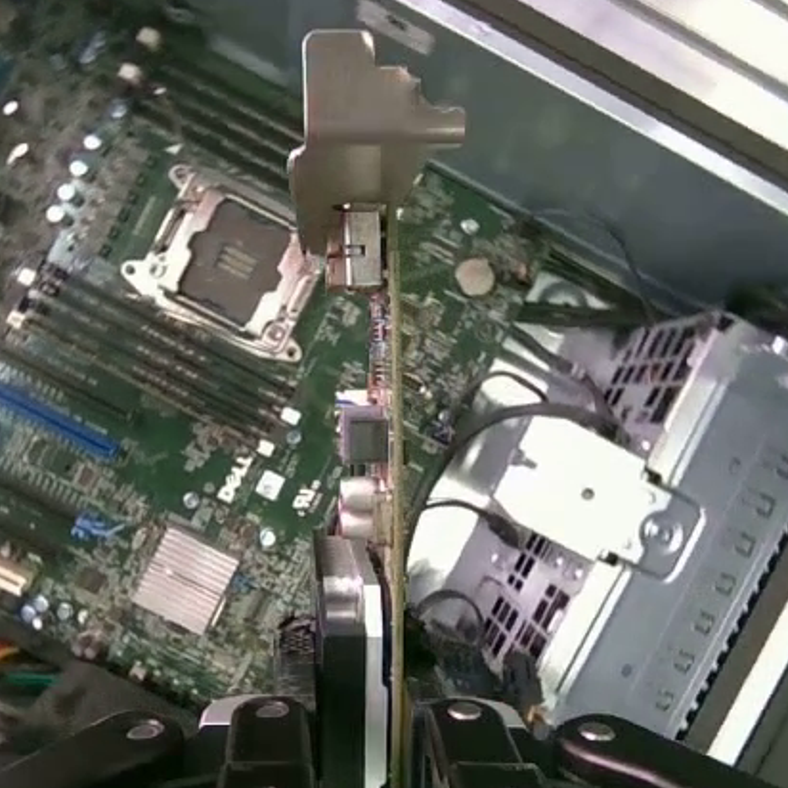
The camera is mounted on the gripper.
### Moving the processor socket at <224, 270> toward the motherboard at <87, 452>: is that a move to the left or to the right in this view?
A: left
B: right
A

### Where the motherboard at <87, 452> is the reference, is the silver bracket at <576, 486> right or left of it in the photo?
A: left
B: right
B

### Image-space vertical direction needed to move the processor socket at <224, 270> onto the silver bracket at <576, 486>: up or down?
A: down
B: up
A

